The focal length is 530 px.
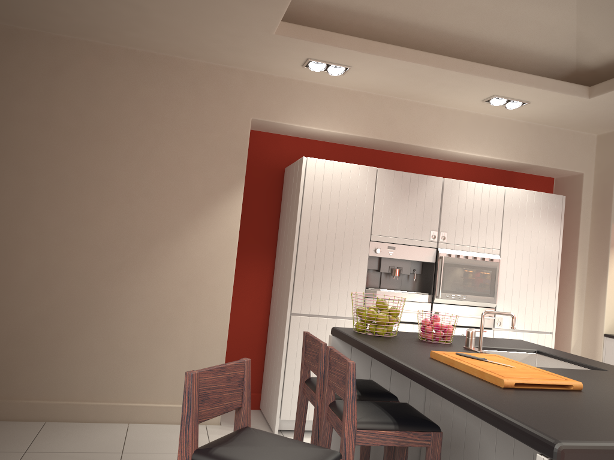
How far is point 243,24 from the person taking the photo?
3.66m

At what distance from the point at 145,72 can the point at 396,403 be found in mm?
3267

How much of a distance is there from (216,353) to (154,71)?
2389 mm

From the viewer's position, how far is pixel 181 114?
174 inches

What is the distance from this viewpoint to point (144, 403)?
4281mm

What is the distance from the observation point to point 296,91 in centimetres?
467

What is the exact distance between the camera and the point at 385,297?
444cm

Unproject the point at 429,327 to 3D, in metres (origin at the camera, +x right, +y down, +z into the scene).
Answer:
(0.72, 0.60, 3.15)

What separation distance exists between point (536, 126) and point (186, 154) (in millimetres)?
3425

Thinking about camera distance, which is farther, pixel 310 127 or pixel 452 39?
pixel 310 127

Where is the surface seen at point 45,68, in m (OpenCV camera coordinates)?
(-2.05, -1.24, 4.16)

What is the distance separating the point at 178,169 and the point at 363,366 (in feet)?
7.26

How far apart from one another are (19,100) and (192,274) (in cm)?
190

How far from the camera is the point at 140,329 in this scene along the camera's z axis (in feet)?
14.1

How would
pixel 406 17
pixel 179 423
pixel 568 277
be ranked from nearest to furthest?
pixel 406 17 < pixel 179 423 < pixel 568 277

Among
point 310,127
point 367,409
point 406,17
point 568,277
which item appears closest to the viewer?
point 367,409

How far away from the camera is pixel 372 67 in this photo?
13.9ft

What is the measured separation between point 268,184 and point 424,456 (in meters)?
2.72

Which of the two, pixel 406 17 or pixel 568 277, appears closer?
pixel 406 17

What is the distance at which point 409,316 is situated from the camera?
14.9ft

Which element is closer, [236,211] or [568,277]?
[236,211]

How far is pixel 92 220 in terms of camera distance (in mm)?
4219

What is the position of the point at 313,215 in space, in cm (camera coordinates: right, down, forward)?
(6, -9, 437)
